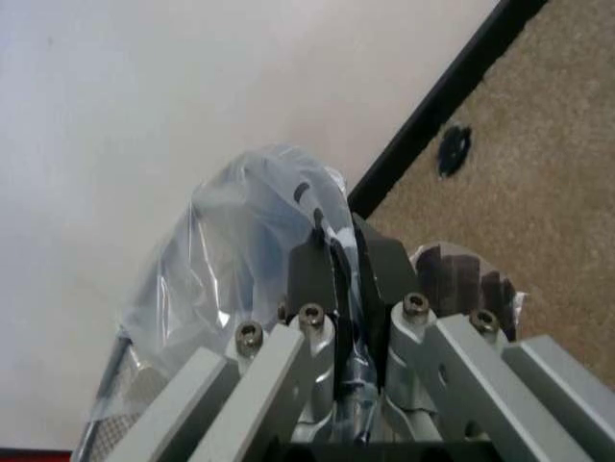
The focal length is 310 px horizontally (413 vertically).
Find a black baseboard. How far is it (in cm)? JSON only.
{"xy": [506, 19], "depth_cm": 38.8}
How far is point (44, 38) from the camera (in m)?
0.304
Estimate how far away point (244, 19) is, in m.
0.334
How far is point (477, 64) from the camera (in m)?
0.411
